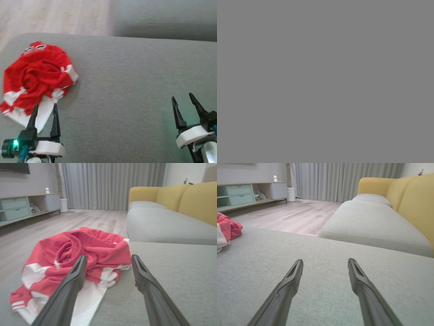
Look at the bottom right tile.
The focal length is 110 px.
### I need to know which is nearer the camera, the low cabinet at pixel (233, 194) or the white ribbed vase at pixel (291, 194).
It looks like the low cabinet is nearer.

### Distance of the point at (415, 315) from camera < 0.089 meters?
nope

### how far away is the grey seat cushion at pixel (246, 271) from the camera in this shot
A rough figure will do.
Looks like 0.2 meters.

### Distance to the point at (298, 171) exceeds distance to the wooden floor at pixel (296, 217) by how much? A rough figure will do.
1.6 meters behind.

### Which one is farther, camera-wise: the point at (296, 250) or the point at (275, 213)?
The point at (275, 213) is more distant.

